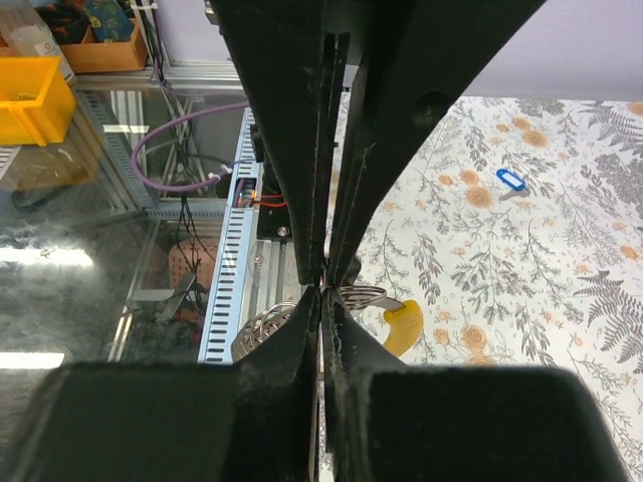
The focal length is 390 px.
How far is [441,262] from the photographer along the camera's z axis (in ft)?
1.679

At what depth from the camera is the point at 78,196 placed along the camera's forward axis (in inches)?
21.83

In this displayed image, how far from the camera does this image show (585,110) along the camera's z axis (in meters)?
0.700

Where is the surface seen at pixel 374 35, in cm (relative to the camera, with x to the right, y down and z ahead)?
(1.0, -4.1, 7.7)

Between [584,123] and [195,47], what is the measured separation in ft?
2.321

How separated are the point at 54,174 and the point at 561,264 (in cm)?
72.7

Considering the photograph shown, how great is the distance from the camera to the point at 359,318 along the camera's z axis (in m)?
0.465

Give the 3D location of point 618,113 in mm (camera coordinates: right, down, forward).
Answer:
(527, -237, 698)

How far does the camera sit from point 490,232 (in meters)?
0.542

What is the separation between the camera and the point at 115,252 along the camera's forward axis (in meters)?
0.505

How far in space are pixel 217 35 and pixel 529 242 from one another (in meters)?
0.624

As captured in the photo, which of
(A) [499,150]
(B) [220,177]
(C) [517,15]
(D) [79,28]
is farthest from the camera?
(D) [79,28]

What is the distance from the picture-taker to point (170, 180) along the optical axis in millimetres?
577

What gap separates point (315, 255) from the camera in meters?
0.128

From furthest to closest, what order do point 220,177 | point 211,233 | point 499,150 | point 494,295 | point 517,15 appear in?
1. point 499,150
2. point 220,177
3. point 211,233
4. point 494,295
5. point 517,15

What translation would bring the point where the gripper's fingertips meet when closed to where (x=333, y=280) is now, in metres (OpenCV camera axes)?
(0.004, -0.006, -0.010)

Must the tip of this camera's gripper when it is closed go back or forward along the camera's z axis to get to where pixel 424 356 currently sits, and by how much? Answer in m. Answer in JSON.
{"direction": "forward", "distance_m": 0.292}

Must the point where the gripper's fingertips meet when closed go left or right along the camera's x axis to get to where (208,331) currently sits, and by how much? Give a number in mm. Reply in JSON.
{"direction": "left", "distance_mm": 133}

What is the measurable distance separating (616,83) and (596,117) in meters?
0.152

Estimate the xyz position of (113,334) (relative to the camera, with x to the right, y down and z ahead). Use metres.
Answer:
(-0.241, 0.102, 0.444)

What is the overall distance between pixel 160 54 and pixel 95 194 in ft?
1.012

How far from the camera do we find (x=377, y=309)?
0.472 metres

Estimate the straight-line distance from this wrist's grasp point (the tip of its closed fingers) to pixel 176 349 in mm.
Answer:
346

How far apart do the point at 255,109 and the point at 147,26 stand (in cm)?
73.2

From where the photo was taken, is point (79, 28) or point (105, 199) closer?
point (105, 199)

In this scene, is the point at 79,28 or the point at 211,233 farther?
the point at 79,28

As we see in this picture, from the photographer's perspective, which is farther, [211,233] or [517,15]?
[211,233]
